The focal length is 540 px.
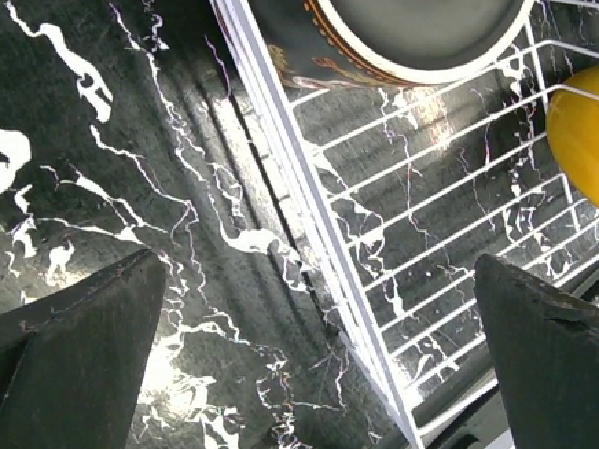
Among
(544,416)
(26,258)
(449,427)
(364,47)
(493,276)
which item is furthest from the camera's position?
(449,427)

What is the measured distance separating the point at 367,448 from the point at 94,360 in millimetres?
314

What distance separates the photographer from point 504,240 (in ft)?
1.283

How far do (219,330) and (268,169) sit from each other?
0.322 feet

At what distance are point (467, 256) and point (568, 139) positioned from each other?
105 mm

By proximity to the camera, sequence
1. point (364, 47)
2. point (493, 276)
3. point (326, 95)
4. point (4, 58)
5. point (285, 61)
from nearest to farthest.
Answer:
point (493, 276) → point (364, 47) → point (285, 61) → point (4, 58) → point (326, 95)

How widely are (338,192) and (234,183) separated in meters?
0.067

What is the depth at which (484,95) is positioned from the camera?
36.0 centimetres

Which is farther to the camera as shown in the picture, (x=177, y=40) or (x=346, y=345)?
(x=346, y=345)

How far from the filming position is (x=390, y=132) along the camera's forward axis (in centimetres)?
33.8

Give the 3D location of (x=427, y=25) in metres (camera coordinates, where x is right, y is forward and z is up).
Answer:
(0.045, 0.180, 0.069)

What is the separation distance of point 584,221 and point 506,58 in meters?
0.156

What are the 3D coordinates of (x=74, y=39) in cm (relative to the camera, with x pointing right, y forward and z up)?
(-11.0, 26.3, 9.1)

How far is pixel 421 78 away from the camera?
0.599ft

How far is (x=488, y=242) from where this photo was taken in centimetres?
38.6

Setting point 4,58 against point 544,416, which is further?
point 4,58

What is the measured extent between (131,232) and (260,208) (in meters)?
0.072

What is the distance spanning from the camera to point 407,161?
346 millimetres

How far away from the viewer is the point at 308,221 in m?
0.316

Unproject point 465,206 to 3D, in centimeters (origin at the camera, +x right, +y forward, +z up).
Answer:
(11.7, 37.1, 1.3)

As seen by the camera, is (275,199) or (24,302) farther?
(275,199)

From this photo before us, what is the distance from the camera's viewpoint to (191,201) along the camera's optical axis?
0.981 ft

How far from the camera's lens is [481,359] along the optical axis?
0.404 meters
